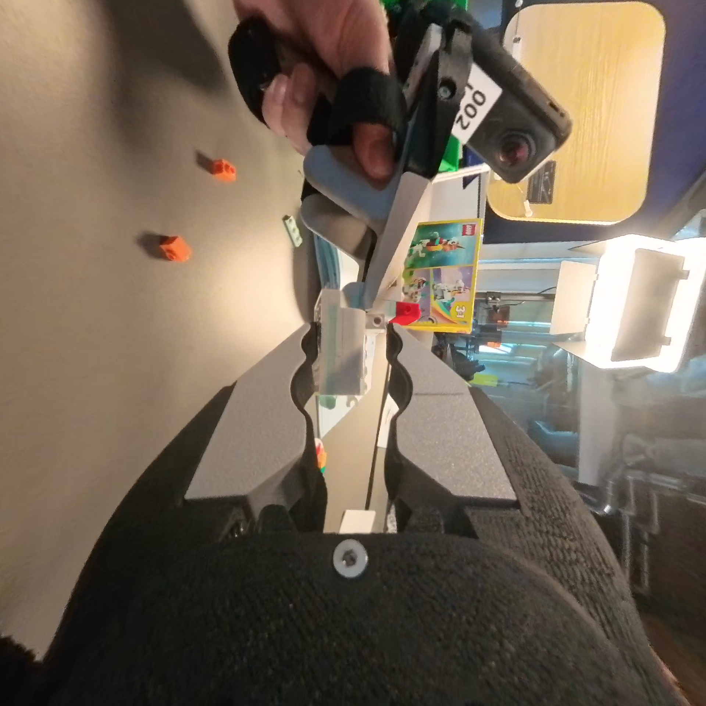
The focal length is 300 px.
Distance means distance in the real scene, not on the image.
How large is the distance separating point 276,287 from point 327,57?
0.14 metres

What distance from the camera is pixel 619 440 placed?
4.01 m

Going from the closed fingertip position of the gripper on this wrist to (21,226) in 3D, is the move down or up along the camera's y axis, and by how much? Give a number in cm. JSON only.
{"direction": "up", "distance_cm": 3.2}

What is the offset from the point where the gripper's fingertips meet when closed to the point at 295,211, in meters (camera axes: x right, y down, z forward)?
(-0.049, -0.109, 0.103)

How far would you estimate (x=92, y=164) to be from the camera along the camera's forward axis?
12.4 centimetres

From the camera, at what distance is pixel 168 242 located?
151 millimetres

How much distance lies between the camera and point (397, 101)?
0.13 m

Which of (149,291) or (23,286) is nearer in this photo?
(23,286)

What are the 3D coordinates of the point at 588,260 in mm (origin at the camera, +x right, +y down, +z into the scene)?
(571, -225, 720)

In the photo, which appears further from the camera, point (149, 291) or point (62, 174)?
point (149, 291)

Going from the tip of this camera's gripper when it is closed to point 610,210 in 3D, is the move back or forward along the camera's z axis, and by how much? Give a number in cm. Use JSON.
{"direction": "forward", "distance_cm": 31.7}

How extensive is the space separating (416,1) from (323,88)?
0.260 feet

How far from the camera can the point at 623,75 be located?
1.523 ft

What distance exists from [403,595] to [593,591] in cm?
3.2

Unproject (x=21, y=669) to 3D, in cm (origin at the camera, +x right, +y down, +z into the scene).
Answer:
(-13.1, 12.5, 11.7)

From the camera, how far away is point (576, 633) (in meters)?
0.04

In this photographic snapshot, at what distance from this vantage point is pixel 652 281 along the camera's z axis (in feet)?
1.48

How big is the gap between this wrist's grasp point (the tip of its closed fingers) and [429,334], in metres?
0.56

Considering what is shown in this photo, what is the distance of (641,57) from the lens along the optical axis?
461 mm

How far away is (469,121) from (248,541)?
252 millimetres

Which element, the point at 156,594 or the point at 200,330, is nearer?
the point at 156,594

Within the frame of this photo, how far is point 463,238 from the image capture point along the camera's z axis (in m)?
0.50

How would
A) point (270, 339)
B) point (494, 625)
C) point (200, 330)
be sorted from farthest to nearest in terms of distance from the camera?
point (270, 339)
point (200, 330)
point (494, 625)

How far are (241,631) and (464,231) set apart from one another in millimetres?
561

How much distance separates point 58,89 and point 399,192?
0.14m

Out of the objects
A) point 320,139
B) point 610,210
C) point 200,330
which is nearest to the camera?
point 320,139

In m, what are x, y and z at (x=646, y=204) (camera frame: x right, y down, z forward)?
(1.597, -0.806, 1.613)
